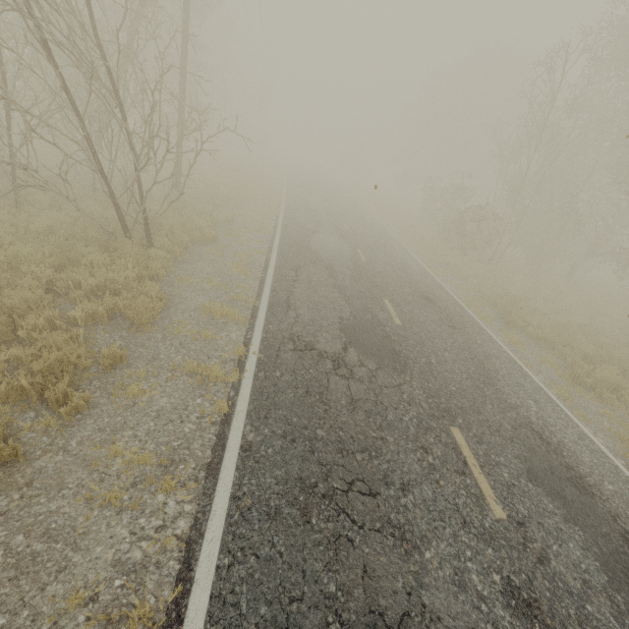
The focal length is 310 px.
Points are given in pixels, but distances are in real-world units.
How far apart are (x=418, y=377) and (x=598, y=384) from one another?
6236mm

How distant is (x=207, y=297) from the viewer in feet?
24.9

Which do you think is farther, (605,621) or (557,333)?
(557,333)

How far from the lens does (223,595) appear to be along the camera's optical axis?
9.32 ft

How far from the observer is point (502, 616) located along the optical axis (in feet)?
10.5

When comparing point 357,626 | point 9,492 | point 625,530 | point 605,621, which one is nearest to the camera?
point 357,626

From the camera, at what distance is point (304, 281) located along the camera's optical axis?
9.46m

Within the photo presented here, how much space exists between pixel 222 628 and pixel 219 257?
28.6 ft

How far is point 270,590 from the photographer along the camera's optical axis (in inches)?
116

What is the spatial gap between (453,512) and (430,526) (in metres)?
0.45

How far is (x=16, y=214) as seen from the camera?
819 centimetres

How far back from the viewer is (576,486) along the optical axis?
16.8 feet

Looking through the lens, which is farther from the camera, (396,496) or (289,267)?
(289,267)

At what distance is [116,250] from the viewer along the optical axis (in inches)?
322

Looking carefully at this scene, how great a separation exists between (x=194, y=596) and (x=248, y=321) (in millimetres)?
4864

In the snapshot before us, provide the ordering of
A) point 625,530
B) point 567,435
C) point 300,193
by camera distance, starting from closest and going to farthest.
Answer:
point 625,530
point 567,435
point 300,193

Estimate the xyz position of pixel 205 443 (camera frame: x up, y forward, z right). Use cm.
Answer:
(-173, 421, -146)

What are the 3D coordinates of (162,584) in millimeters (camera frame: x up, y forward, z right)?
(-2480, 2891, -1396)

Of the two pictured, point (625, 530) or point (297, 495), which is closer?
point (297, 495)

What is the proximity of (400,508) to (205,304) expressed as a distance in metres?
5.56

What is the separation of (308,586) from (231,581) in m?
0.73

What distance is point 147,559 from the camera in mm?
3031

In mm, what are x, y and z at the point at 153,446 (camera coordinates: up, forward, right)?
(-1694, 4031, -2060)
